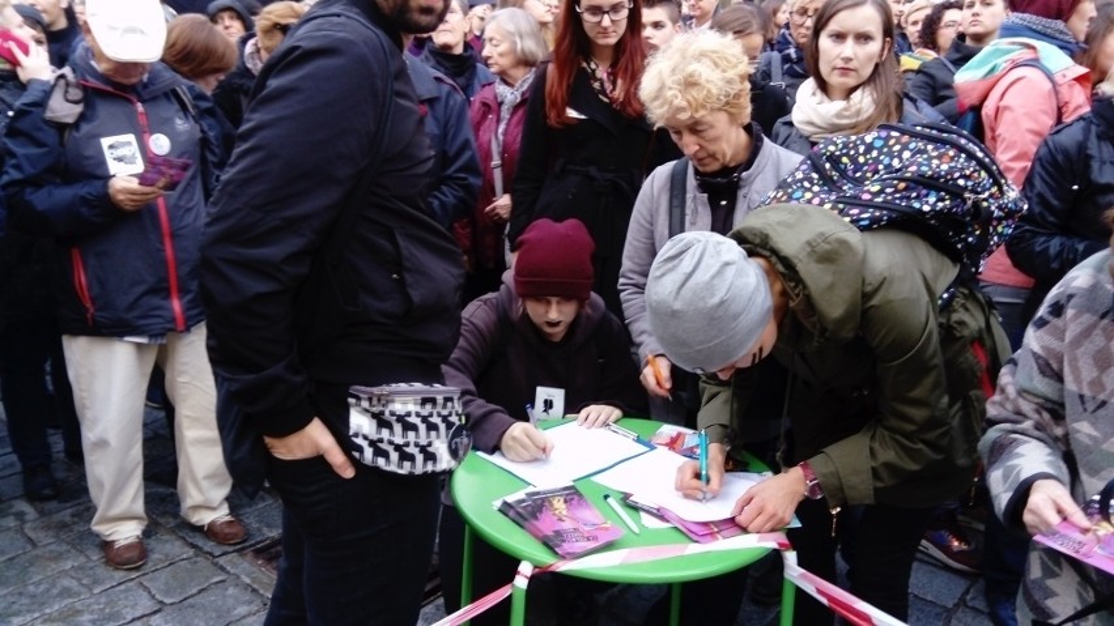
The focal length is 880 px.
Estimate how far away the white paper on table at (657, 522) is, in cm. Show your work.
Endpoints: (638, 512), (671, 527)
Real size: about 8.7 cm
Size in the image = sqrt((671 - 638)^2 + (527 - 512)^2) = 36 px
Distance = focal length * real size / size in the image = 880 * 8.7 / 36 = 212.7 cm
